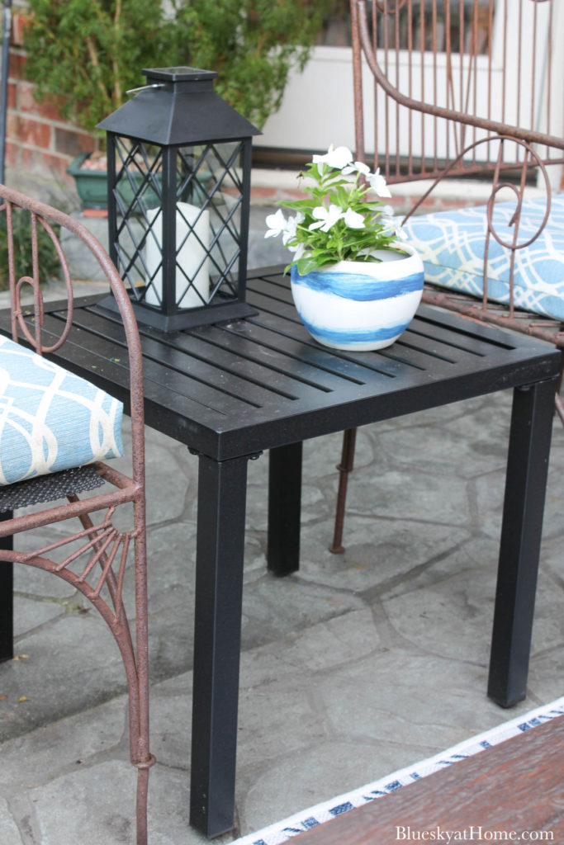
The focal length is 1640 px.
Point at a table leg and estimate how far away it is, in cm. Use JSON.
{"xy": [217, 644], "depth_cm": 177.4}
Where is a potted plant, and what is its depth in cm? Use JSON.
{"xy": [348, 257], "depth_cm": 192.4}
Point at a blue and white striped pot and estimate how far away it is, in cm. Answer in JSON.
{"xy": [360, 299], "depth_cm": 188.2}
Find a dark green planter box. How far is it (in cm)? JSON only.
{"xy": [99, 186], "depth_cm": 374.9}
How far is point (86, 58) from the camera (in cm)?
371.6
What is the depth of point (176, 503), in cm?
264.9
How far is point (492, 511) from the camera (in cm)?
268.0
